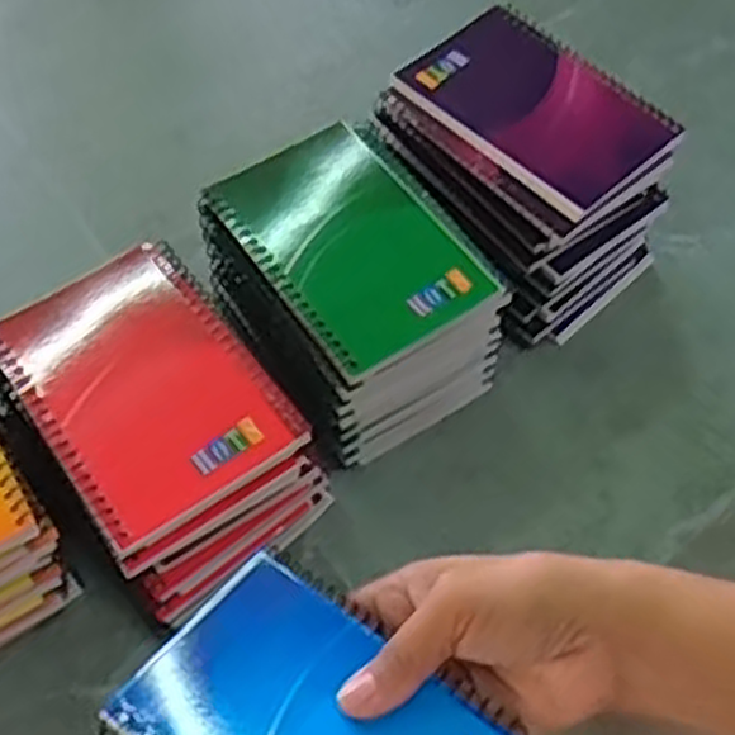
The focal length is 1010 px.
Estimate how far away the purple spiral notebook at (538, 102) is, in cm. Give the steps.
Endpoints: (442, 40), (635, 182)
Real span ≈ 12.1 cm
Apparent span = √((635 - 442)² + (182 - 40)²) = 240 px
Distance from the camera = focal length × real span / apparent span = 1010 × 12.1 / 240 = 50.9 cm
